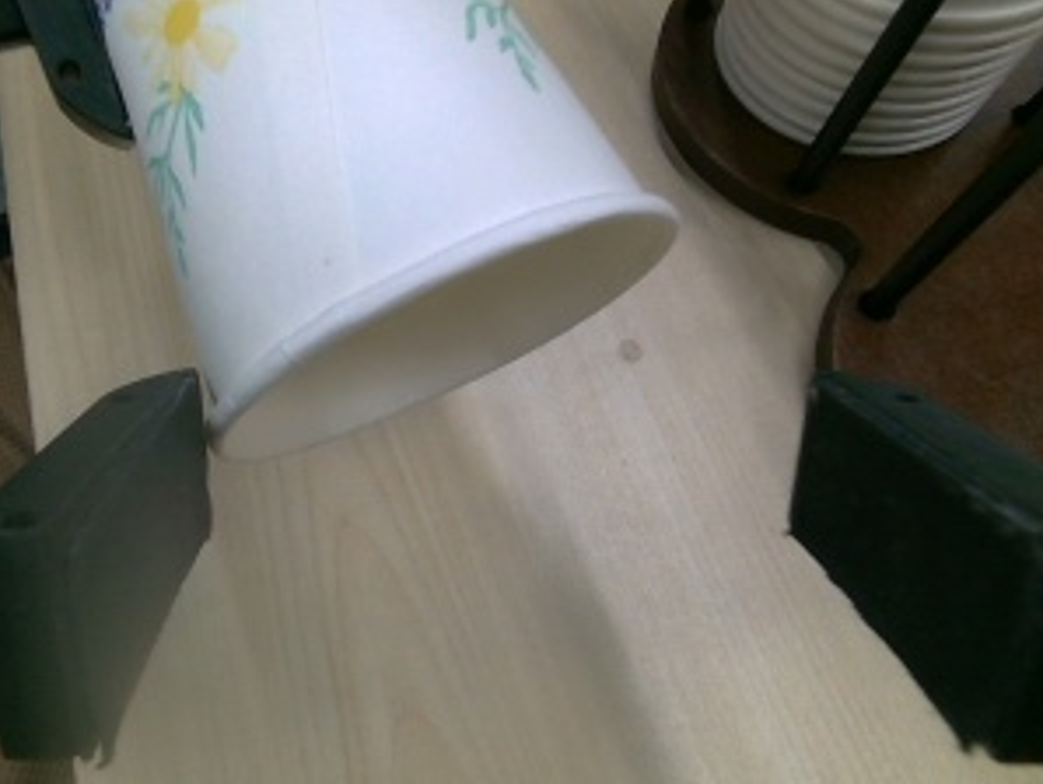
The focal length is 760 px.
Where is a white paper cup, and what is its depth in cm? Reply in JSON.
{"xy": [411, 215], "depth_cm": 7.3}
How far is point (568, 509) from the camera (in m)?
0.177
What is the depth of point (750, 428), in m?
0.182
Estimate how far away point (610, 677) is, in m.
0.162
